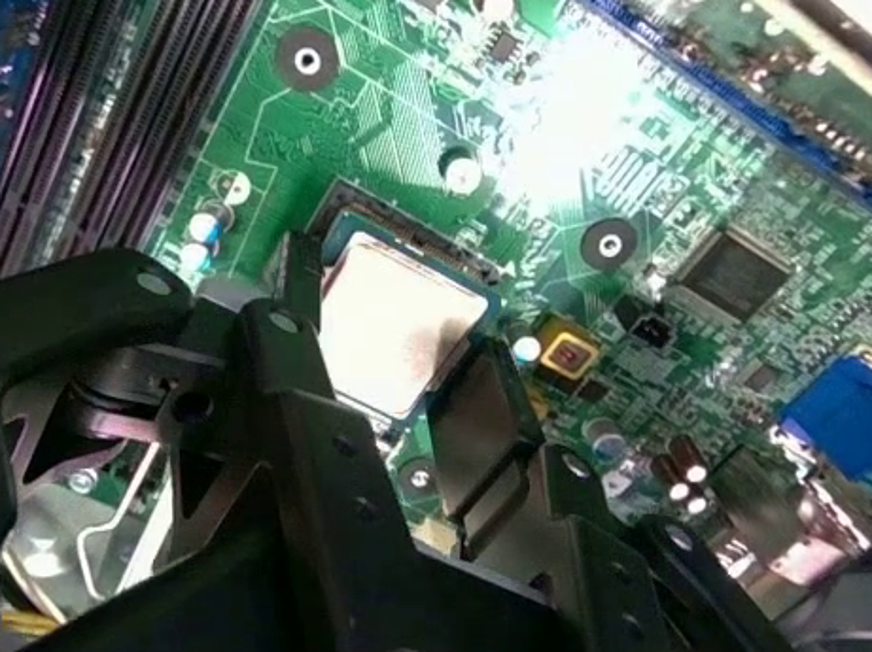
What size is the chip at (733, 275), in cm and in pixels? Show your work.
True size ≈ 1.7 cm
Edge pixels: (709, 309), (757, 244)
Size in the image = √((757 - 709)² + (309 - 244)²) = 81 px
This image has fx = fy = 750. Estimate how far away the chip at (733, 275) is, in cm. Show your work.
Depth = focal length × true size / size in the image = 750 × 1.7 / 81 = 15.7 cm
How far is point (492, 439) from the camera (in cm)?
13.2
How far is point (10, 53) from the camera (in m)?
0.123
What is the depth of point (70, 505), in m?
0.213
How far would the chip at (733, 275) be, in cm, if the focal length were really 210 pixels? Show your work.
Depth = focal length × true size / size in the image = 210 × 1.7 / 81 = 4.4 cm
